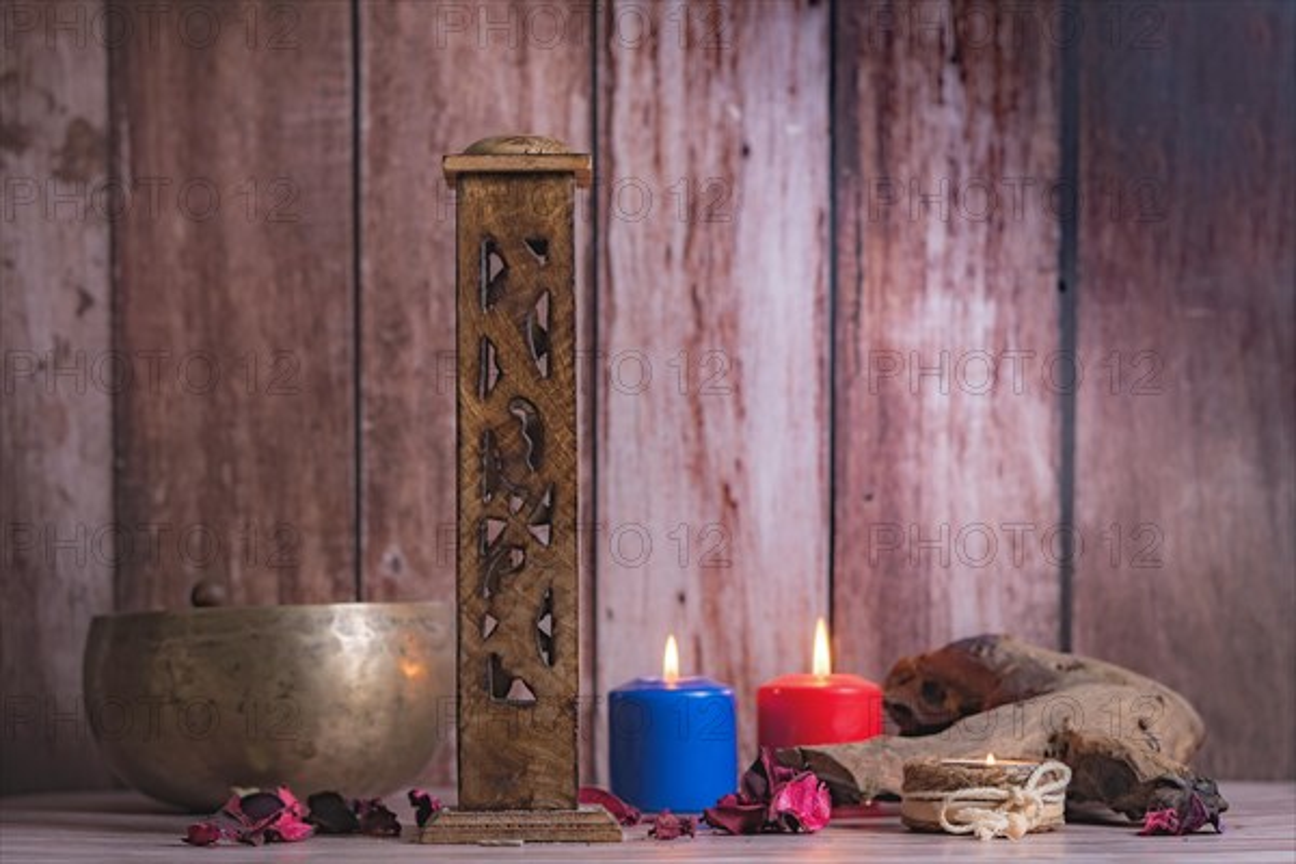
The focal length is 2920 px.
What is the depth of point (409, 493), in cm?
153.3
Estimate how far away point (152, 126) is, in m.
1.541
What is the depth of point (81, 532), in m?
1.522
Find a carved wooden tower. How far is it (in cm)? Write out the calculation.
Pixel: (521, 493)
Edges: (515, 137), (521, 837)
Size in pixels = √((521 − 515)² + (837 − 137)²) = 700 px
True size ≈ 29.8 cm
Depth = focal length × true size / size in pixels = 2920 × 29.8 / 700 = 124.3 cm
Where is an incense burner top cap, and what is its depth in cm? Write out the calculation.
Pixel: (519, 158)
Edges: (446, 158), (590, 163)
Size in pixels = √((590 − 446)² + (163 − 158)²) = 144 px
True size ≈ 6.2 cm
Depth = focal length × true size / size in pixels = 2920 × 6.2 / 144 = 125.7 cm
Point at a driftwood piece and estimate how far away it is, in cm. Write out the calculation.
Pixel: (1027, 724)
Edges: (785, 750), (1204, 733)
Size in pixels = √((1204 − 785)² + (750 − 733)²) = 419 px
True size ≈ 19.4 cm
Depth = focal length × true size / size in pixels = 2920 × 19.4 / 419 = 135.2 cm
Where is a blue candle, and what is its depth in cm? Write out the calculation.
Pixel: (672, 741)
Edges: (668, 640), (677, 811)
Size in pixels = √((677 − 668)² + (811 − 640)²) = 171 px
True size ≈ 7.8 cm
Depth = focal length × true size / size in pixels = 2920 × 7.8 / 171 = 133.2 cm
